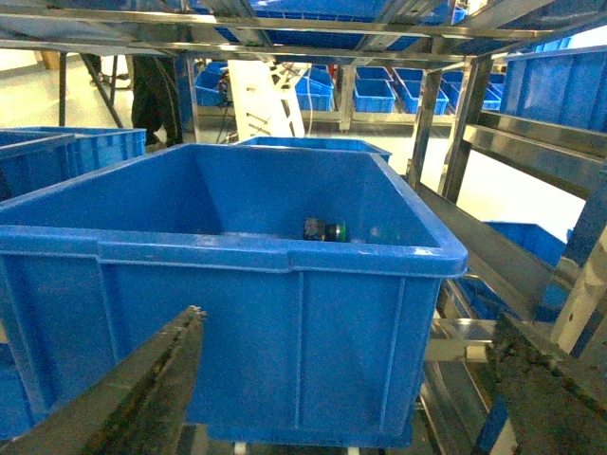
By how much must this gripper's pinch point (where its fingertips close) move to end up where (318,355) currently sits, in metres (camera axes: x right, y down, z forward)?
(-0.003, 0.067, 0.176)

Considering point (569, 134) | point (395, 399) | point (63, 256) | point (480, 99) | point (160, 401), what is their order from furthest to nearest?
point (480, 99) > point (569, 134) > point (395, 399) > point (63, 256) > point (160, 401)

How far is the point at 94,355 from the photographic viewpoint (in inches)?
11.22

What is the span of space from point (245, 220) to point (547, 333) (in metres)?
0.515

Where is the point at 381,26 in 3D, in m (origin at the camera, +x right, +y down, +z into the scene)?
(0.107, -0.311, 0.563)

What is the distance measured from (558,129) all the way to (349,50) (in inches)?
17.64

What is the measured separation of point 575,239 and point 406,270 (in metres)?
0.314

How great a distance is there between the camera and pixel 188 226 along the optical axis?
2.207 feet

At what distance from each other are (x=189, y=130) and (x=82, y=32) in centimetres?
35.8

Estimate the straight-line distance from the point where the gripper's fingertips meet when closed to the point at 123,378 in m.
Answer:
0.054

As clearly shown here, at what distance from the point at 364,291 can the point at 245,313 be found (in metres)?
0.084

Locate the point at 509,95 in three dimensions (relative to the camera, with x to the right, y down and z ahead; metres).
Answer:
(0.553, -0.384, 1.043)

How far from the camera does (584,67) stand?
0.773 m

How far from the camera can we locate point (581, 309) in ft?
1.423

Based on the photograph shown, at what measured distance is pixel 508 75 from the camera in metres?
0.976

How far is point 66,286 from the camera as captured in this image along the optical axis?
26.1cm

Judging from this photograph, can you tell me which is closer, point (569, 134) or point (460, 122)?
point (569, 134)

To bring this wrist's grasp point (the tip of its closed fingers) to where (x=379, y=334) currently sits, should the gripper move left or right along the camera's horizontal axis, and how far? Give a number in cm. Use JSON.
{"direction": "right", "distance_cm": 4.0}

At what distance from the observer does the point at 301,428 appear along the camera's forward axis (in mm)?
305

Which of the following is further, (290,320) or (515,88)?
(515,88)

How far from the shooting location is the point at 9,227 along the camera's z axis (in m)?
0.251

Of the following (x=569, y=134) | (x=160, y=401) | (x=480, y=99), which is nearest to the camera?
(x=160, y=401)

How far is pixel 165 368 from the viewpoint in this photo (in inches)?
3.05

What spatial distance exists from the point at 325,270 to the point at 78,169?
76.2cm

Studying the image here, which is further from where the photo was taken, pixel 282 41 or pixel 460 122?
pixel 460 122

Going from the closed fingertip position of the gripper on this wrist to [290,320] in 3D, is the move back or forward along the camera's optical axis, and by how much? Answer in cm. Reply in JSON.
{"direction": "forward", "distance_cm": 16.3}

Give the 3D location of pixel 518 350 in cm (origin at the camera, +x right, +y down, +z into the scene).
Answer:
(4.8, 2.7, 8.6)
